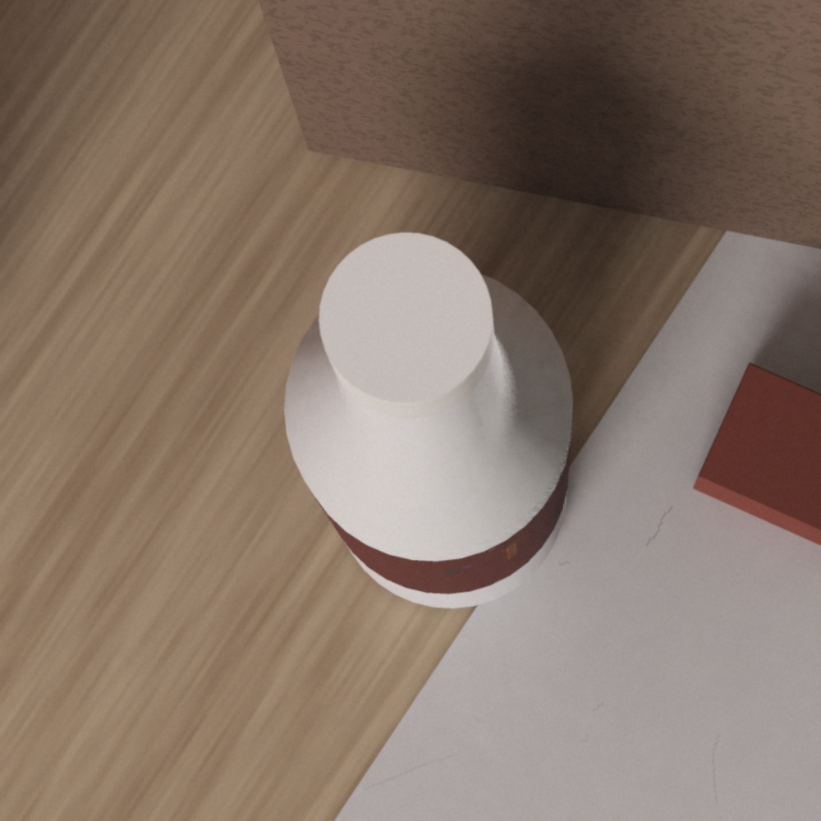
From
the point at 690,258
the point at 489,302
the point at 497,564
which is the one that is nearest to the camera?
the point at 489,302

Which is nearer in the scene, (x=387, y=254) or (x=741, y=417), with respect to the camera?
(x=387, y=254)

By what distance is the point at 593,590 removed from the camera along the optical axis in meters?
0.677

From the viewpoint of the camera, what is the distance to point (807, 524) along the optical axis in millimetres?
656

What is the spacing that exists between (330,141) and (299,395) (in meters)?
0.163

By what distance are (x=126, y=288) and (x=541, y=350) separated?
0.634ft

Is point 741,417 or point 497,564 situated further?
point 741,417

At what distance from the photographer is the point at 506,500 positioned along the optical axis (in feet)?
1.751

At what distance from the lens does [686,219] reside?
68.8 cm

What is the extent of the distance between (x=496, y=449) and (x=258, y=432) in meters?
0.182

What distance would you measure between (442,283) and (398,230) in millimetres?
242

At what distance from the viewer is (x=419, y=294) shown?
0.456 meters

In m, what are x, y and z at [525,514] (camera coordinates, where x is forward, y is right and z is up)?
(0.545, 0.024, -0.021)

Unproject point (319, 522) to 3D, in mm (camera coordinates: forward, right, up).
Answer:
(685, -24, -29)

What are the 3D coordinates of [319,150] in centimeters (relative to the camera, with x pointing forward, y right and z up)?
(69.7, -2.4, 6.9)

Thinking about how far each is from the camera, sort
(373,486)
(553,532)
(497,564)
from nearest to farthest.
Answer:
(373,486) < (497,564) < (553,532)

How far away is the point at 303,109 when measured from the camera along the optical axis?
2.162 ft

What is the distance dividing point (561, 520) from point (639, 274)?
2.78 inches

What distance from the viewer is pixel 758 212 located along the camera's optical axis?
26.17 inches

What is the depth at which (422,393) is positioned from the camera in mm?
453

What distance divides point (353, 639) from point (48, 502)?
88 millimetres

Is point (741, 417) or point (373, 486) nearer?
point (373, 486)

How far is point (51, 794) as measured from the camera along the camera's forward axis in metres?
0.677
